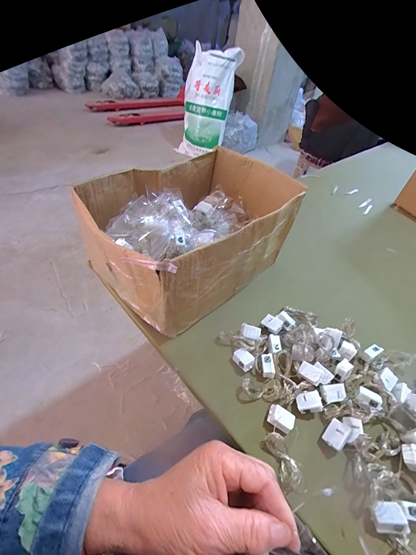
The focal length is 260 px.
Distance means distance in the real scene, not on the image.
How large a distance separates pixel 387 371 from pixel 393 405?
0.141ft

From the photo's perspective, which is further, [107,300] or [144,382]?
[107,300]

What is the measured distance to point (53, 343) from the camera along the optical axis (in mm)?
868

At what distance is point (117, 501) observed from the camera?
17.8 centimetres

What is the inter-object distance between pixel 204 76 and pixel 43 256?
1192 millimetres

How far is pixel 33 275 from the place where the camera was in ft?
3.556

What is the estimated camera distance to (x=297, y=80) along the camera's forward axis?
1.612m

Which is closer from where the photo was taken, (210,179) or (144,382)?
(210,179)

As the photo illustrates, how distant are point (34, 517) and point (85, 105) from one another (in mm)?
2207

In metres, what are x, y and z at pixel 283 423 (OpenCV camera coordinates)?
(0.079, 0.152, 0.272)

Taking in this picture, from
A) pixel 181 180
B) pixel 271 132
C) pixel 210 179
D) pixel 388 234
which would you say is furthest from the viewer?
pixel 271 132

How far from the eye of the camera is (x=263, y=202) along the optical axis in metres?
0.429

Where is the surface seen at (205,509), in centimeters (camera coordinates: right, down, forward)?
(-0.1, 14.5, 16.3)

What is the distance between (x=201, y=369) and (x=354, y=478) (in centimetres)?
18.5

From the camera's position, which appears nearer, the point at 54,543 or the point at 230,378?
the point at 54,543

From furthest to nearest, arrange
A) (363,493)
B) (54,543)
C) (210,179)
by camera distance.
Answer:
(210,179), (363,493), (54,543)

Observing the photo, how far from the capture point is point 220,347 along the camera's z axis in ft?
1.120

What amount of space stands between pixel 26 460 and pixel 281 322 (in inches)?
11.72

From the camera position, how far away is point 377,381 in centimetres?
31.8

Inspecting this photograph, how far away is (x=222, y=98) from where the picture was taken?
4.628 ft

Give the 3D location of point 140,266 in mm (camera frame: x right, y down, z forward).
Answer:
(-64, -11, 248)

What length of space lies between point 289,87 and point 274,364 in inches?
74.11

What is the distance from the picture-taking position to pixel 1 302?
35.80 inches
